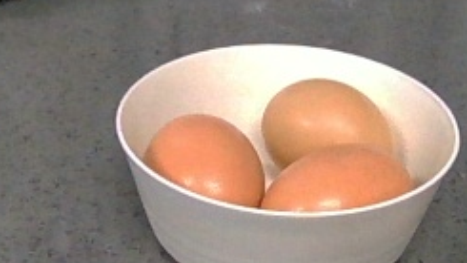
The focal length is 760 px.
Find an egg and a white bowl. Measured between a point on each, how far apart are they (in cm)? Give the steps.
Egg: pixel (201, 151), depth ≈ 25.6 cm
White bowl: pixel (260, 254), depth ≈ 23.0 cm
Gap across the image ≈ 3.6 cm
Depth gap = 25.6 − 23.0 = 2.6 cm
Straight-line distance = √(gap across the image² + depth gap²) = √(3.6² + 2.6²) = 4.4 cm
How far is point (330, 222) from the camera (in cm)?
21.7
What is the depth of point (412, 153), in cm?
28.1
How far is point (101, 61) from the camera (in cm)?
41.1
